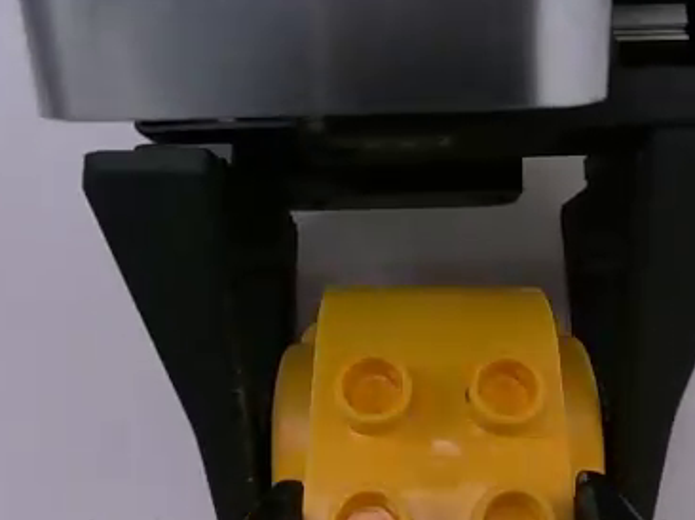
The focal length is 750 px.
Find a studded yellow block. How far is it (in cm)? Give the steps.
Location: (437, 410)
Opposite edges: (306, 491), (572, 491)
Apparent size = 572 − 306 = 266 px
Real size ≈ 3.2 cm
Depth = focal length × real size / apparent size = 750 × 3.2 / 266 = 9.0 cm
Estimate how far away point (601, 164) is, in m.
0.12
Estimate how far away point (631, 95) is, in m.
0.10
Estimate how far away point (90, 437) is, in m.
0.15
